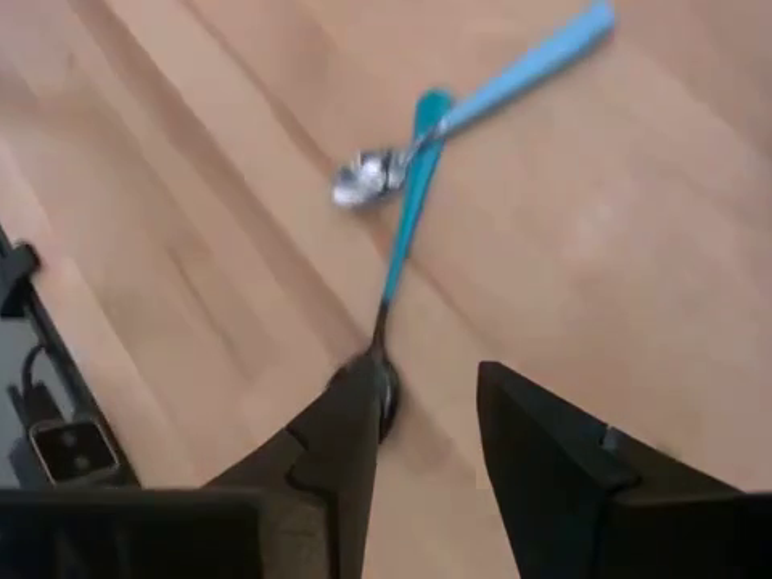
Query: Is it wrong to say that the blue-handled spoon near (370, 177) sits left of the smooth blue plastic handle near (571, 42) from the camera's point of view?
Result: No.
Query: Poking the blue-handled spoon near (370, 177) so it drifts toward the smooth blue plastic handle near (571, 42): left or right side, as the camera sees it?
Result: Left.
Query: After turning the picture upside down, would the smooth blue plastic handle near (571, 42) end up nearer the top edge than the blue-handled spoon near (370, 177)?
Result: No.
